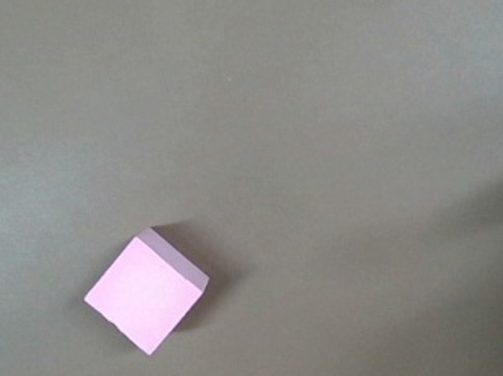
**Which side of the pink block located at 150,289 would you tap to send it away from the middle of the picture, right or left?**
right

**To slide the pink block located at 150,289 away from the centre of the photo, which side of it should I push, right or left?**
right

